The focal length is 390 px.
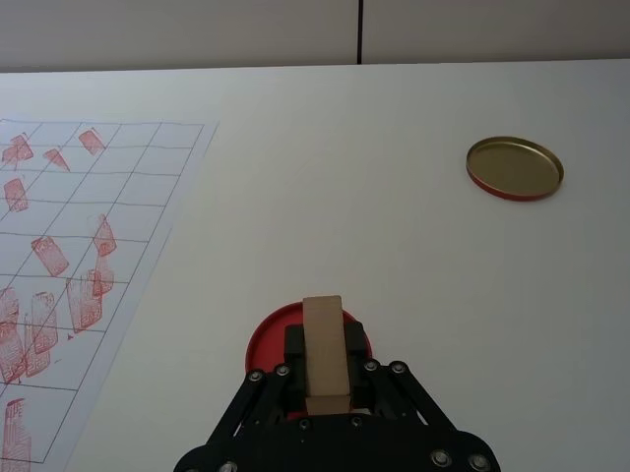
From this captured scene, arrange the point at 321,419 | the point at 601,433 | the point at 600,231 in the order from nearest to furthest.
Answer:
the point at 321,419, the point at 601,433, the point at 600,231

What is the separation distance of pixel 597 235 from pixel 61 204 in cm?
37.5

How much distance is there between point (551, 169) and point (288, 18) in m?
0.263

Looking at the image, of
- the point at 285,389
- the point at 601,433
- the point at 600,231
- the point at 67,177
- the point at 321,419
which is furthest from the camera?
the point at 67,177

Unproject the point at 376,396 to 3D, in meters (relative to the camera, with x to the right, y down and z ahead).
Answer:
(0.024, 0.061, 0.146)

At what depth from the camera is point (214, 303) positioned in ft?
0.761

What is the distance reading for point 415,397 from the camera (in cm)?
14.3

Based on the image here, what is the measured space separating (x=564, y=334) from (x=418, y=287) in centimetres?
8.1

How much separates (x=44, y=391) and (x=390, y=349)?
18.4 cm

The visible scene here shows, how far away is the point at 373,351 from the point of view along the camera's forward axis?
0.209 meters

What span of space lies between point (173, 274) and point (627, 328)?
265mm

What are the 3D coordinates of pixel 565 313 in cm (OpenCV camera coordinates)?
(14.4, 4.4, 21.9)

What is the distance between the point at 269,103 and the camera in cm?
35.0

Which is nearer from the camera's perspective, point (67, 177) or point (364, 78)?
point (67, 177)

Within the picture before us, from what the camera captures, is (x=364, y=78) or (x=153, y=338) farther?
(x=364, y=78)

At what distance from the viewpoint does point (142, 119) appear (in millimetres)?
345

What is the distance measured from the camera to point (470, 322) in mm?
218

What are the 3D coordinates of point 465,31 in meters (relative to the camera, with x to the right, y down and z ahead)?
(0.144, -0.193, 0.362)

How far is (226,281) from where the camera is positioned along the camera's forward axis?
9.49 inches

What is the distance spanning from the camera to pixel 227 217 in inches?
10.74

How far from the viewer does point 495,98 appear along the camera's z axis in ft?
1.117

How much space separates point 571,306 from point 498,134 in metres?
0.155

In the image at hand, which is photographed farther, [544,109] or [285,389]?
[544,109]
